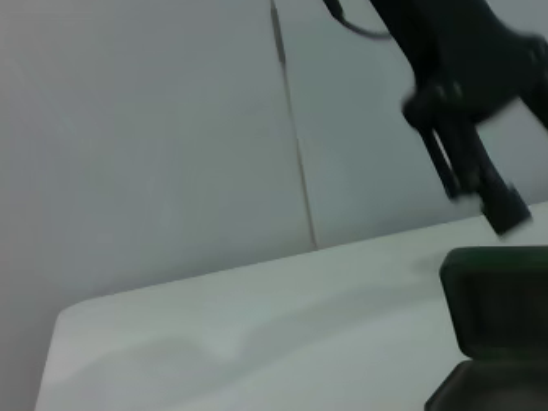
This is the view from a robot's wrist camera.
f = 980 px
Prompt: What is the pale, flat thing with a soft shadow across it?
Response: A white tabletop

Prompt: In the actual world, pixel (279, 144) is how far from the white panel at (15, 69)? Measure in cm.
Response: 22.5 cm

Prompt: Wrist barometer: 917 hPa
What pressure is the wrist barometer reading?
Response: 917 hPa

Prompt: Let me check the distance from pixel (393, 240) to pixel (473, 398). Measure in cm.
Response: 35.9 cm

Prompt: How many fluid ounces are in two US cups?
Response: Two US cups hold 16 US fluid ounces.

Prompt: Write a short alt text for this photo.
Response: Black robot arm above a white table

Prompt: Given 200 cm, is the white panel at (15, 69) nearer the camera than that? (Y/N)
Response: Y

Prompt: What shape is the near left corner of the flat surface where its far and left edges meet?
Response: Rounded

